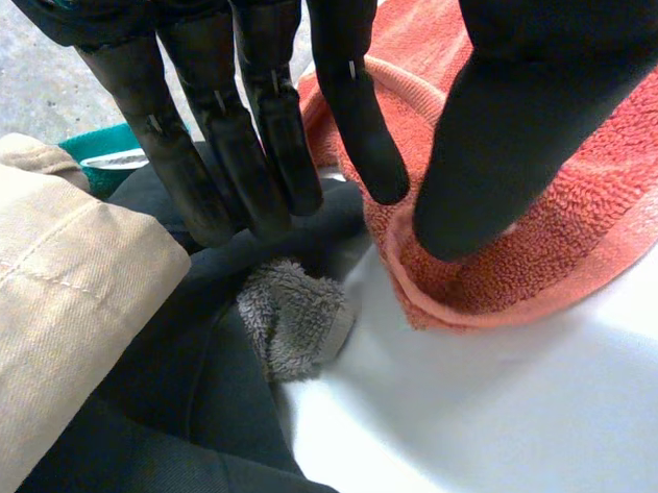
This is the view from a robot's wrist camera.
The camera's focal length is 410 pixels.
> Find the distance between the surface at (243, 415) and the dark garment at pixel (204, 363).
25 mm.
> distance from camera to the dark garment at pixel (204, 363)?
156 mm.
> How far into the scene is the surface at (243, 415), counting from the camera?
147 mm.
